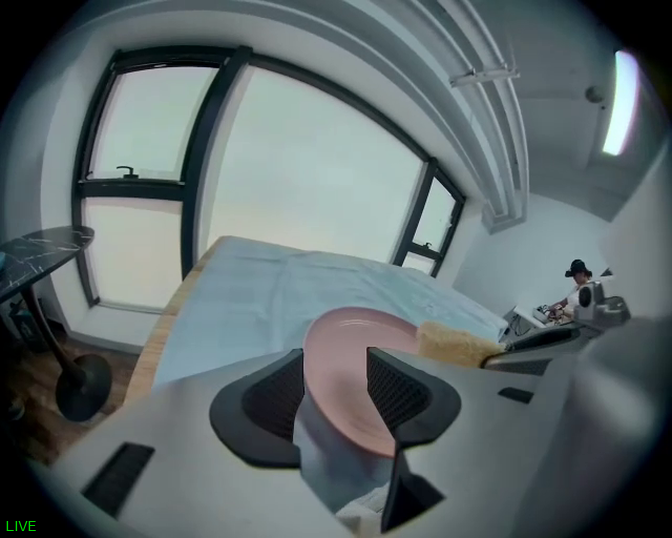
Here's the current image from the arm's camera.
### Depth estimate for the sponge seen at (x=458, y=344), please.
0.115 meters.

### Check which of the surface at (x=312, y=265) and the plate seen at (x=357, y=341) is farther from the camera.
The surface at (x=312, y=265).

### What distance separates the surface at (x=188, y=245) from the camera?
0.683 meters.

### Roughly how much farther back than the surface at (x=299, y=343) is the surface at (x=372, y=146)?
0.767 meters.

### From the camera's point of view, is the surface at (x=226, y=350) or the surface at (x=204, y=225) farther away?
The surface at (x=204, y=225).

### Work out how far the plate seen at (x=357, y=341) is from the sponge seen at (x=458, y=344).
0.162 meters.

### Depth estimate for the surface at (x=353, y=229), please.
1.209 meters.

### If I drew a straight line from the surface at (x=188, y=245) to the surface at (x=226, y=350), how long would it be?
0.886 meters.

